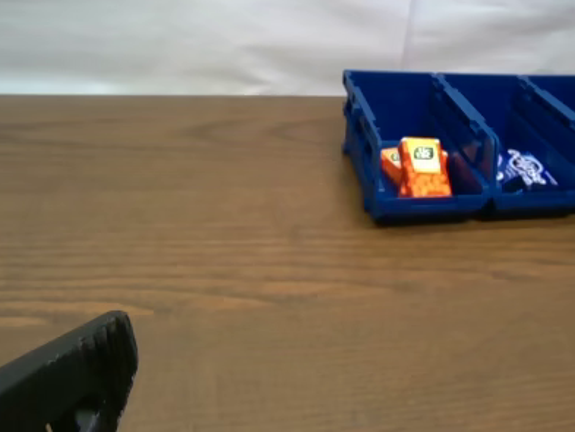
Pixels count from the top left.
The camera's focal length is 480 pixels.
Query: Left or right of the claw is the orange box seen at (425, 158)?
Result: Right.
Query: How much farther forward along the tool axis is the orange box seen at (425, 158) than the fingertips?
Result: 30.6 cm.
